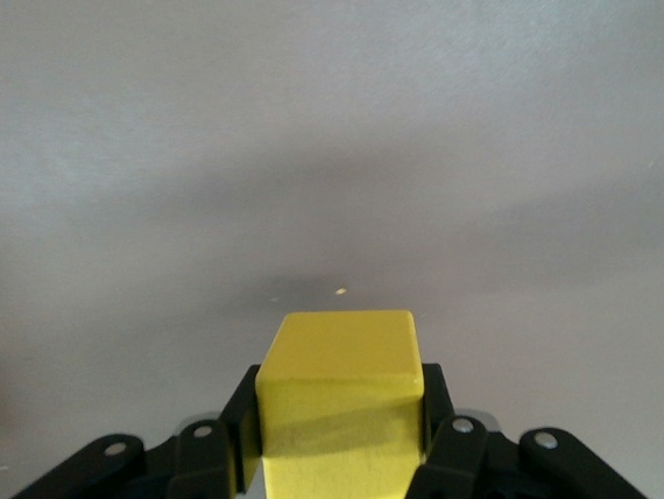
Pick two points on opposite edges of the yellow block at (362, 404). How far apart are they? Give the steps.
True size ≈ 4.7 cm
Edge pixels: (259, 404), (421, 404)
Apparent size = 421 - 259 = 162 px
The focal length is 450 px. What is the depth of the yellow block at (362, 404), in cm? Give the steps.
Distance = focal length * true size / apparent size = 450 * 4.7 / 162 = 13.1 cm
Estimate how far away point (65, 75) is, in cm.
26.9
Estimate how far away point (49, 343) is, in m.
0.322
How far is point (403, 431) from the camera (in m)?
0.131
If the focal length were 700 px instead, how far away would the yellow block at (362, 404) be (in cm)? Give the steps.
Distance = focal length * true size / apparent size = 700 * 4.7 / 162 = 20.3 cm
